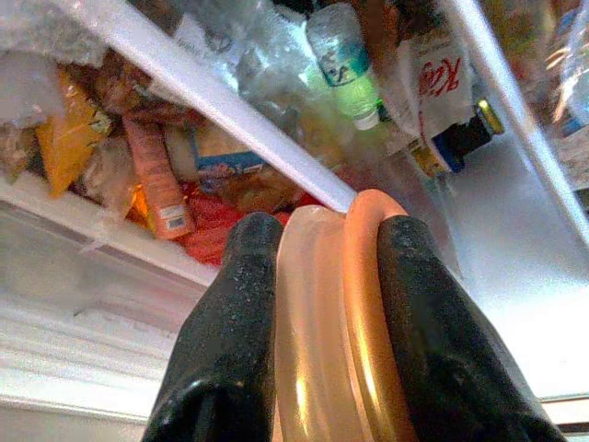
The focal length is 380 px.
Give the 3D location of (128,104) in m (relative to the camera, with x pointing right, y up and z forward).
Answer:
(-0.157, 0.108, 0.342)

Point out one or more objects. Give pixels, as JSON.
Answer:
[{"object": "clear tub", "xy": [335, 341]}]

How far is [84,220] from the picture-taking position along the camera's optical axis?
0.393 metres

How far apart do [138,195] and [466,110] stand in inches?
17.12

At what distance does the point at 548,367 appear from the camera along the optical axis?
1.494ft

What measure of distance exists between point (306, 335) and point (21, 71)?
30.6 cm

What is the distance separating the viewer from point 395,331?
0.067 metres

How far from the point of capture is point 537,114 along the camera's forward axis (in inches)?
9.50

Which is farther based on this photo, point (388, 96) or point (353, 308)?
point (388, 96)

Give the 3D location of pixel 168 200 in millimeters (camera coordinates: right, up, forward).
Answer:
(-144, 23, 415)

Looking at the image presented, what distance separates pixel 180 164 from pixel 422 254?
392mm

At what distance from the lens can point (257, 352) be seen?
57mm

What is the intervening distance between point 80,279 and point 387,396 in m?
0.571

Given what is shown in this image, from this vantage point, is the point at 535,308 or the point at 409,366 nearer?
the point at 409,366

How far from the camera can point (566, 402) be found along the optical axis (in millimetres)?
436

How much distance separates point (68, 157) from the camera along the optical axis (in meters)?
0.351

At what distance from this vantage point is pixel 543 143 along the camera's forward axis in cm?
26.7
